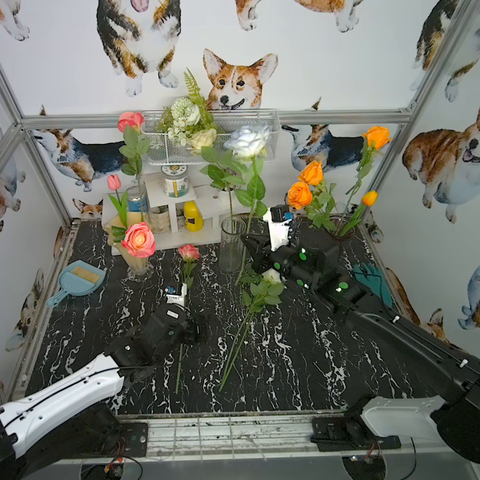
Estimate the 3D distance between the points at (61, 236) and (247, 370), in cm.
88.2
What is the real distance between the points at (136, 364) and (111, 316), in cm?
45.3
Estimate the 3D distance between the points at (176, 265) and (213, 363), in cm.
36.5
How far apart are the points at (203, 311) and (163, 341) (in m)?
0.390
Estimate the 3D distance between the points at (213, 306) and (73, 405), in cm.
56.5
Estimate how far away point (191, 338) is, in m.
0.715
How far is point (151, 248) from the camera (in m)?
0.702
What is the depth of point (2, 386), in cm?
85.9
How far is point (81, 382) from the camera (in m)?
0.504
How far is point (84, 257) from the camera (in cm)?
112.6
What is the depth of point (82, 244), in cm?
116.8
